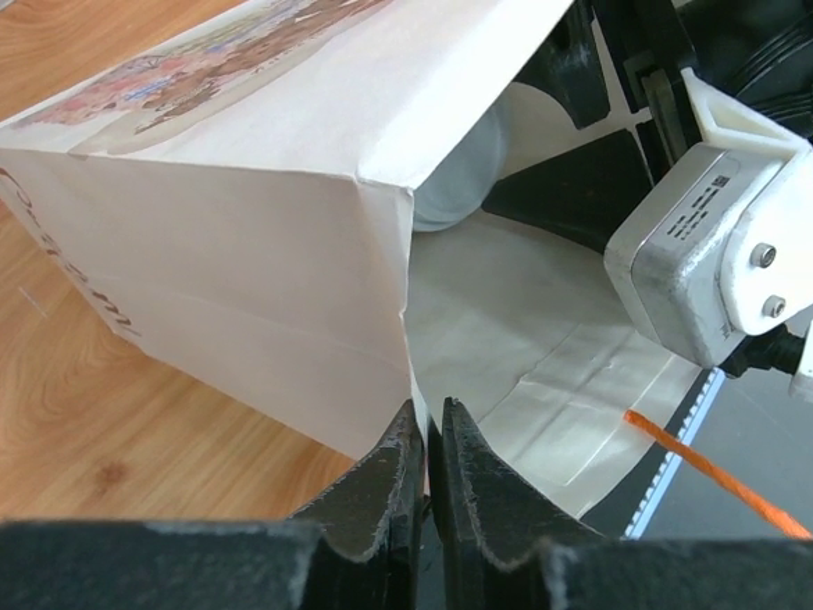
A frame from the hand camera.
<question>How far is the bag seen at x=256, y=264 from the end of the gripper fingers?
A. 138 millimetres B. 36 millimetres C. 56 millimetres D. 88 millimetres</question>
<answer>C</answer>
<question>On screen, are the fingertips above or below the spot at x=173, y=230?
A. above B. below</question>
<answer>B</answer>
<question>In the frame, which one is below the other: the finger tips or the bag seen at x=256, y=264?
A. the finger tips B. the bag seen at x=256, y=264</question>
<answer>A</answer>
